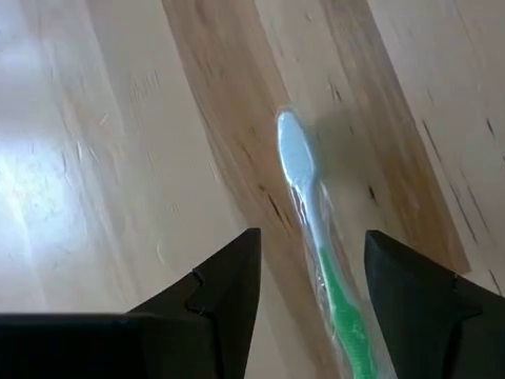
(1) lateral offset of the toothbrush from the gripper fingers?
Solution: 0.4 cm to the left
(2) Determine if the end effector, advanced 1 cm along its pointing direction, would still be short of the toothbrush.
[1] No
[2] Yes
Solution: [2]
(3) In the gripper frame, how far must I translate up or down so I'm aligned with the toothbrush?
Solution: 2.0 cm up
